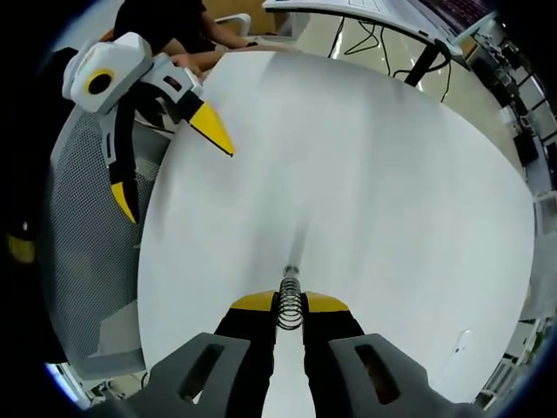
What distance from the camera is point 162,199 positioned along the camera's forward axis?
215 millimetres

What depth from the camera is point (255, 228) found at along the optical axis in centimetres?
20.5

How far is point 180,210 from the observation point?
0.212m

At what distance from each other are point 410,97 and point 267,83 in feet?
0.850

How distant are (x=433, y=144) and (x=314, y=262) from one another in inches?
10.76

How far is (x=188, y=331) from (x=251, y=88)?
1.208ft

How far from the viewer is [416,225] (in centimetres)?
19.9

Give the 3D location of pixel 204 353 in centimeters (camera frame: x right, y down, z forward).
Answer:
(-2.8, 4.8, 4.5)

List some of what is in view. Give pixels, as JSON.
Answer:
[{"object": "spring", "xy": [289, 306]}]

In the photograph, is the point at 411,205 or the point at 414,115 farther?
the point at 414,115

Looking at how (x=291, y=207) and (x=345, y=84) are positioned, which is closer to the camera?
(x=291, y=207)

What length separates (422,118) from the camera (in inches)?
8.78

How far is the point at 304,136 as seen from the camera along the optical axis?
221mm

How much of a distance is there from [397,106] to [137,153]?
0.412m

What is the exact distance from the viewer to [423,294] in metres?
0.184

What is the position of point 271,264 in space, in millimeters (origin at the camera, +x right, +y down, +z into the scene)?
(-16, 57, 199)

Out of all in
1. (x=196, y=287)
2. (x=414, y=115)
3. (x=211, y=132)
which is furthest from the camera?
(x=414, y=115)

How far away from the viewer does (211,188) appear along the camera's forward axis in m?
0.214
